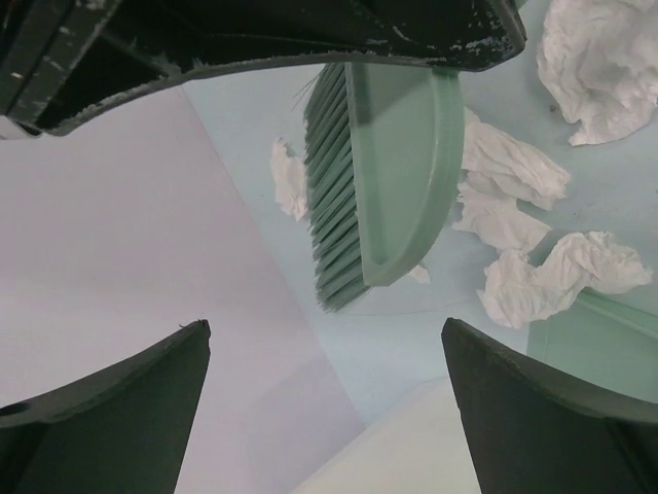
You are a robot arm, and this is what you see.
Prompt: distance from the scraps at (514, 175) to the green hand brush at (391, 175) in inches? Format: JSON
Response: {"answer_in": 7}

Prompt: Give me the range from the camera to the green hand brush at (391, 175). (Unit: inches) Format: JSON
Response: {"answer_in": 5}

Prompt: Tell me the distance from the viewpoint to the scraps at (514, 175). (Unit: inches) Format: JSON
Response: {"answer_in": 11}

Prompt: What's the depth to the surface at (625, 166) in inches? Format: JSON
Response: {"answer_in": 9}

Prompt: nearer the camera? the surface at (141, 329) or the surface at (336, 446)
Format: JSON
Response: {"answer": "surface at (141, 329)"}

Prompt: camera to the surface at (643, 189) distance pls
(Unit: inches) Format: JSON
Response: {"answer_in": 9}

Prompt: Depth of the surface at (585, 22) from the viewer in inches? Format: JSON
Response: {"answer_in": 8}

